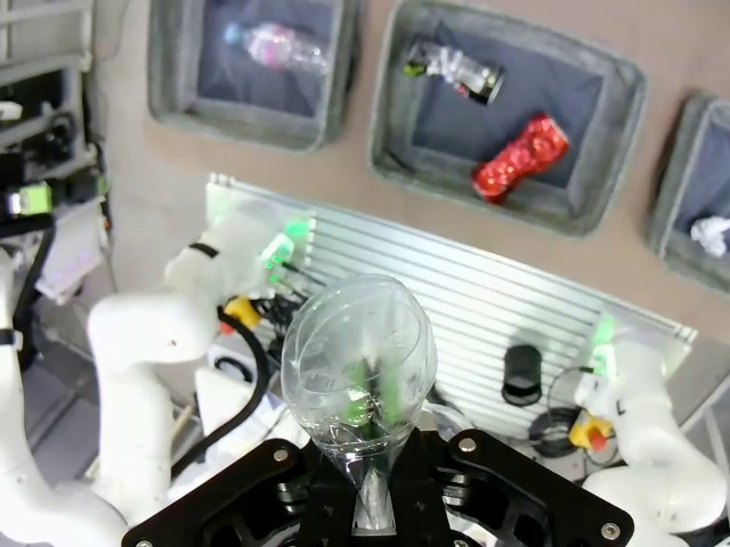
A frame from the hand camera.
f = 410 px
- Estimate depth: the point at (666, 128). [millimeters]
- 392 millimeters
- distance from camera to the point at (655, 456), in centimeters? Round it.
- 49 centimeters
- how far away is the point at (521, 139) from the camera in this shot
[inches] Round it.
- 17 inches
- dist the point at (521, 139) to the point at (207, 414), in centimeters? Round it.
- 108 centimeters
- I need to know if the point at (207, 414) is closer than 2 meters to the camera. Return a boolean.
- true
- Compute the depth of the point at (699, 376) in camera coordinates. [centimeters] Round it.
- 145 centimeters
